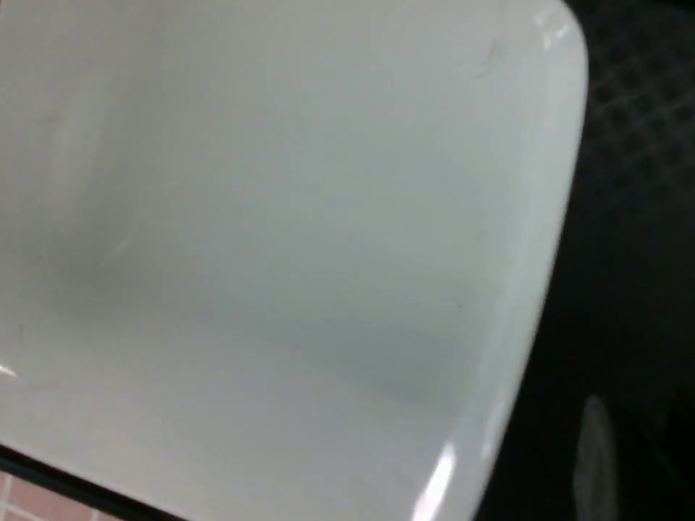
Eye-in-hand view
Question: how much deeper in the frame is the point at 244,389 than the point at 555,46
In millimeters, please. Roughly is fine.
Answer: 56 millimetres

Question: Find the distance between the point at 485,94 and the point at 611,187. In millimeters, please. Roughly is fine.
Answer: 55 millimetres

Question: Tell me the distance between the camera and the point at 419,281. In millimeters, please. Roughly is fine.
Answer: 246 millimetres

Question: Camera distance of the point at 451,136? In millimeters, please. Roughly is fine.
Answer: 238 millimetres

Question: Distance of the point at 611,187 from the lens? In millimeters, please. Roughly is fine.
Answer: 218 millimetres

